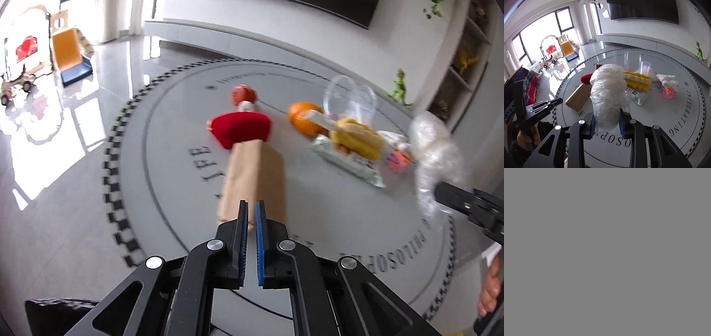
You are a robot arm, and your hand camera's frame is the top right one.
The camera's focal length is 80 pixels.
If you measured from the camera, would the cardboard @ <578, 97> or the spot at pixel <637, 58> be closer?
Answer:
The cardboard @ <578, 97>
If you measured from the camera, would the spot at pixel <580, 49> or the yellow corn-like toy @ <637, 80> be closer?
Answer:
The yellow corn-like toy @ <637, 80>
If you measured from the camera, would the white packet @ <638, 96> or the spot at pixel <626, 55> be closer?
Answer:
The white packet @ <638, 96>
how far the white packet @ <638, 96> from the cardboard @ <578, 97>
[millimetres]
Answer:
About 185 mm
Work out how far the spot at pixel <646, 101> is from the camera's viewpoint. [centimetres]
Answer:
About 22.5 cm
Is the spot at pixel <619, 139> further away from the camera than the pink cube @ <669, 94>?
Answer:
No
